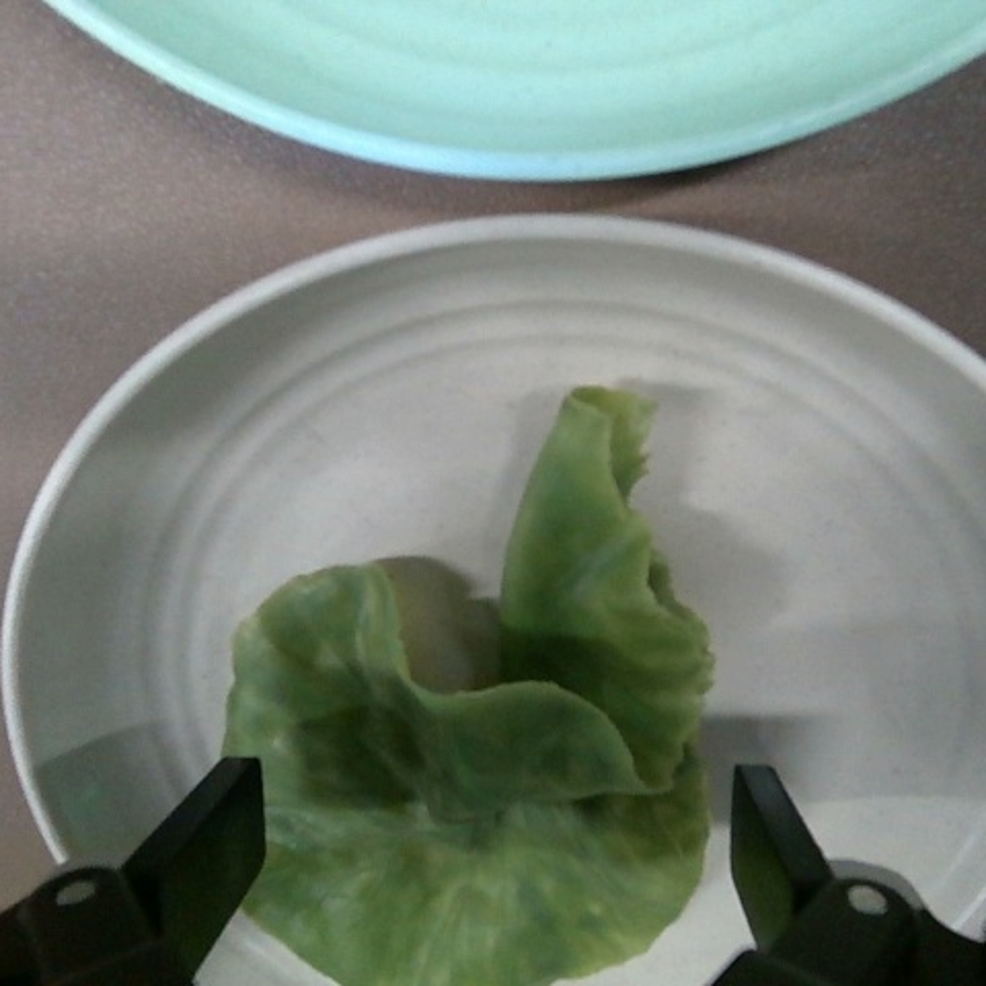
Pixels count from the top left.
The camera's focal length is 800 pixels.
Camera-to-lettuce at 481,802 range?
About 146 millimeters.
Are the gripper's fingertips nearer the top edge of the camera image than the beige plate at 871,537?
No.
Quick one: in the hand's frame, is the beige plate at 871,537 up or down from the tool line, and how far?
Up by 59 millimeters.
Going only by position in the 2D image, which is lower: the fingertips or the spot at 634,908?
The spot at 634,908.
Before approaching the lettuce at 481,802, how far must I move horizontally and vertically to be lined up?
Left by 2 millimeters, then up by 9 millimeters.
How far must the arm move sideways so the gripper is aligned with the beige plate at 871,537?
Right by 63 millimeters.
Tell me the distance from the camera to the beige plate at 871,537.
About 130 millimeters.
